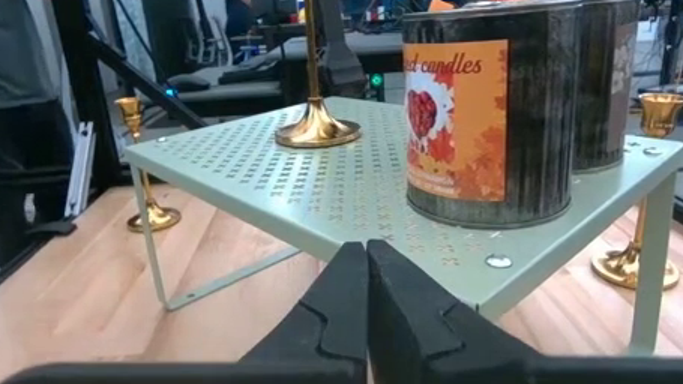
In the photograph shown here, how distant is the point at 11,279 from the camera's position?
0.50 m

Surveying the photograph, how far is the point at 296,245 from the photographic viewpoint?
0.743ft

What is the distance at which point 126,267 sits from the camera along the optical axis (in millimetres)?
510

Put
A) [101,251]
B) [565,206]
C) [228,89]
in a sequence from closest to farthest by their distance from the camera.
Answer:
[565,206] < [101,251] < [228,89]

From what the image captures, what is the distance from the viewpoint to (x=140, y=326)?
41.2 cm

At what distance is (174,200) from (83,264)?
0.18 metres

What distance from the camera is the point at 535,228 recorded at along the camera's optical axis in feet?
0.68

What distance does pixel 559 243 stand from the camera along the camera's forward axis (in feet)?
0.64

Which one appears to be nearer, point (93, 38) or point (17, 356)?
point (17, 356)

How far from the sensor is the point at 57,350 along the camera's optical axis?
0.39 meters

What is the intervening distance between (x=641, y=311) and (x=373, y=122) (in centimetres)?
23.7

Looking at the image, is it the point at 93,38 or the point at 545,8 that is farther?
the point at 93,38

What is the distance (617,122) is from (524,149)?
98 millimetres

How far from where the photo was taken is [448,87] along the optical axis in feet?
0.64

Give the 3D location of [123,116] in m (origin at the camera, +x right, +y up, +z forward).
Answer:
(-0.256, 0.089, 0.560)

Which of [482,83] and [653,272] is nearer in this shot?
[482,83]

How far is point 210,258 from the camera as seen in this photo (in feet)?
1.70

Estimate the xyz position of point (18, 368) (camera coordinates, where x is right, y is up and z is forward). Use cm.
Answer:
(-25.0, -13.7, 36.9)

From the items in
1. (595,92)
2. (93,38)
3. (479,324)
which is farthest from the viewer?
(93,38)

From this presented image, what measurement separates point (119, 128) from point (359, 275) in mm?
763

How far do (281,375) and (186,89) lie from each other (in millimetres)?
1254

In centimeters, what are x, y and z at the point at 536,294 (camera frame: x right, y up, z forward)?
(16.7, -8.8, 42.6)

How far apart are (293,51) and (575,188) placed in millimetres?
879
